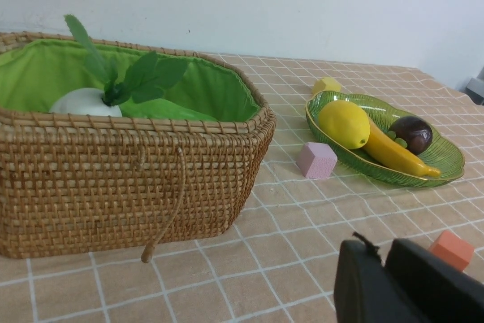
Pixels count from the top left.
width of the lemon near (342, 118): 7.9 centimeters
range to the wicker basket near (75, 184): 30.2 centimeters
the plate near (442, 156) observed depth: 62.5 centimeters
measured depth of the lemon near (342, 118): 57.9 centimeters
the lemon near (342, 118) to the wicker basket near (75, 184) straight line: 40.3 centimeters
